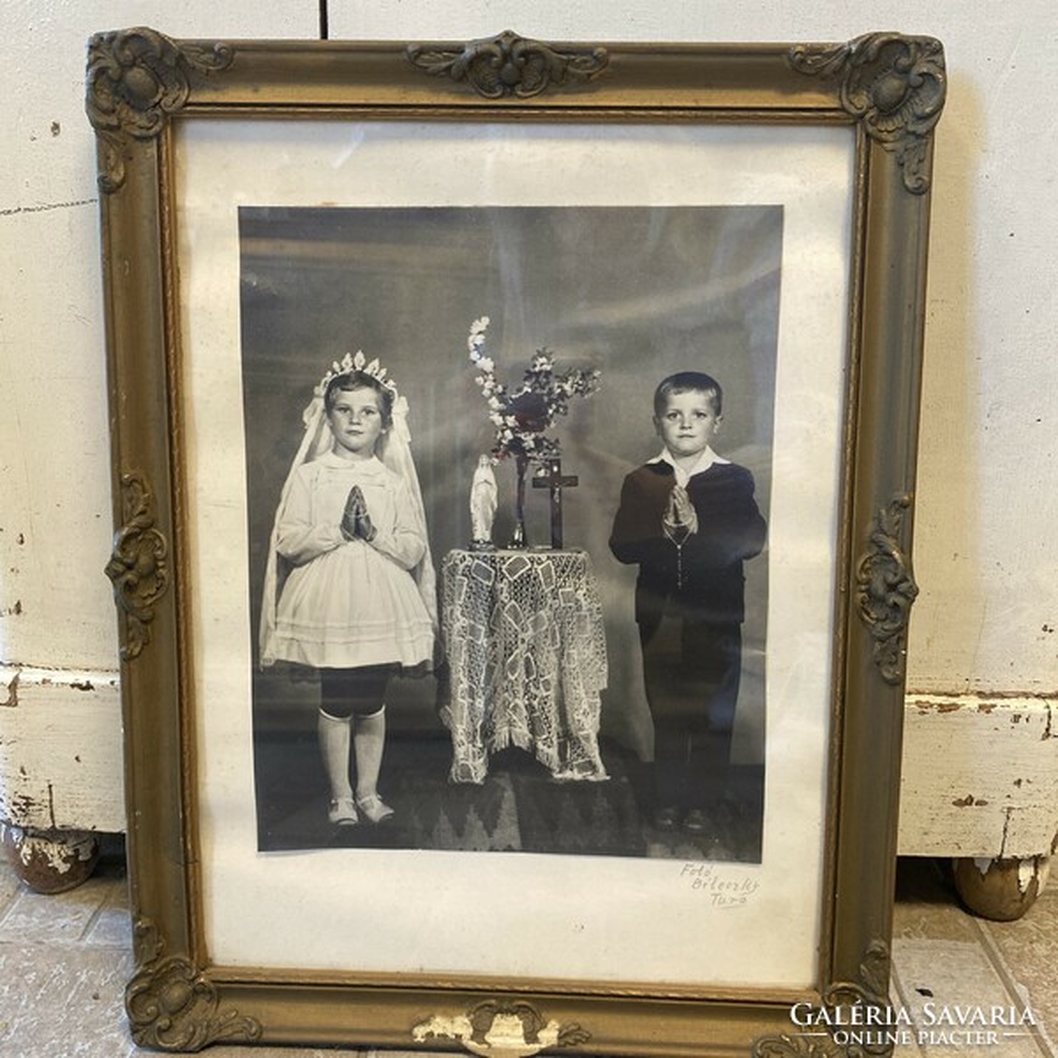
[request] Estimate the distance between the camera and the ornate gilded picture frame.
A: 42 cm
B: 24 cm
C: 73 cm
D: 14 cm
[reply] C
[request] what depth is the spot at pixel <810, 678> at
A: 41 cm
B: 72 cm
C: 23 cm
D: 13 cm
[reply] B
[request] Compute the depth of the spot at pixel <826, 69> in camera coordinates.
A: 68 cm
B: 45 cm
[reply] A
[request] Tell me the distance between the camera and the spot at pixel <270, 258>.
A: 197 cm
B: 118 cm
C: 71 cm
[reply] C
[request] If I'm looking through this camera, how far away is the spot at pixel <189, 281>?
A: 50 cm
B: 71 cm
[reply] B
